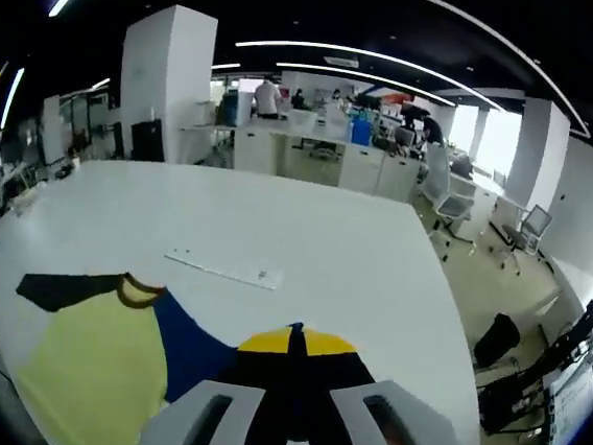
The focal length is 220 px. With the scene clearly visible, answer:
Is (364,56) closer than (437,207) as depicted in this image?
No

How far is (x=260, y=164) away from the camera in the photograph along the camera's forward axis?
2344 mm

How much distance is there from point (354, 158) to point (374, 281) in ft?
5.950

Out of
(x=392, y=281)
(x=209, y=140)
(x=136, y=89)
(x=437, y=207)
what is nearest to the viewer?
(x=392, y=281)

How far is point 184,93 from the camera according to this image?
231.3 centimetres

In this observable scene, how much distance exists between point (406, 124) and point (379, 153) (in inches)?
99.72

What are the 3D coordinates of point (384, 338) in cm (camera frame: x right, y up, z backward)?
(16.6, -21.6, -34.9)

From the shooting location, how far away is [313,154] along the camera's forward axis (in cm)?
451.6

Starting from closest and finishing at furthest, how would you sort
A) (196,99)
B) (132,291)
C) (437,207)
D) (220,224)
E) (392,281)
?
(132,291), (392,281), (220,224), (437,207), (196,99)

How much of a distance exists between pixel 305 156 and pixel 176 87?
284.5 cm

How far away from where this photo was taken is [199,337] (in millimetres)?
313

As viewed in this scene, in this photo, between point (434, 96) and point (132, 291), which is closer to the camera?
point (132, 291)

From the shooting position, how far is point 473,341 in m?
1.050

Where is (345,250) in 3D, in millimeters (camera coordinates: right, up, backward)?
(129, -73, -574)

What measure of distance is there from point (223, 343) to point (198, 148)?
3.316 meters

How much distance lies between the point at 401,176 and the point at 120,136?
12.893 feet

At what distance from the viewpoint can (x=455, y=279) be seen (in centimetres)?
161.2

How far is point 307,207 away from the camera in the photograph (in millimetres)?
755

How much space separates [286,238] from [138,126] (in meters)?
2.626

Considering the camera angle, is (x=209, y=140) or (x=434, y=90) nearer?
(x=209, y=140)

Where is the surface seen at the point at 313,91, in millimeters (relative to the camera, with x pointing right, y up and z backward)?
(608, 4726, -6955)

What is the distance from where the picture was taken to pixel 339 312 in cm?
40.1

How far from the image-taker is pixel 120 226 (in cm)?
54.0
